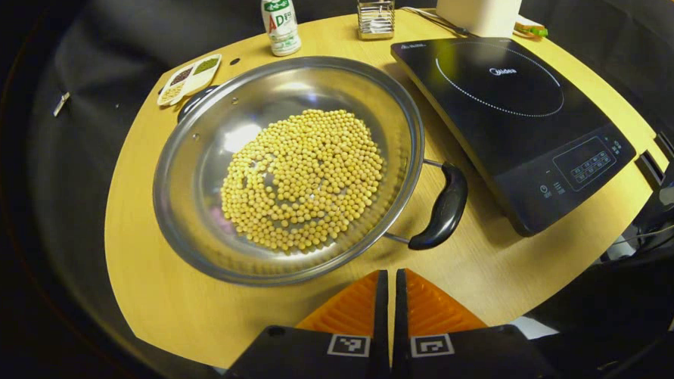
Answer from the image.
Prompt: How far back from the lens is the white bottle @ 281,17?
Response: 347 millimeters

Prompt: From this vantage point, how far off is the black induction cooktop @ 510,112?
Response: 207 millimeters

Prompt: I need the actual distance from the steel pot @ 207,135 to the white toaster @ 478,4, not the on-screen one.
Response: 569 millimeters

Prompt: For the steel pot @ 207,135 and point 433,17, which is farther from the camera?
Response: Point 433,17

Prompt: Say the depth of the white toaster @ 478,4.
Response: 291 millimeters

